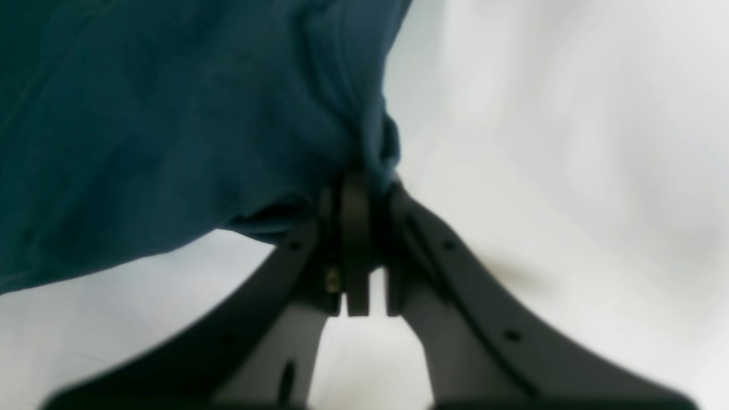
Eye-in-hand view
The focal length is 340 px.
### What's the depth to the spot at pixel (697,165), in inches?
5.6

### What's the depth to the spot at pixel (630,42), in inches?
6.0

### What's the depth to the spot at pixel (715,71), in inches?
5.6

### What's the depth to the spot at pixel (532,20), in inches?
6.4

### What's the depth to the spot at pixel (670,299), in inches?
5.5

### What's the depth to the spot at pixel (113,283), in inches?
8.3

### What distance separates the spot at pixel (552,263) from the spot at pixel (113,283), in inches?
9.7

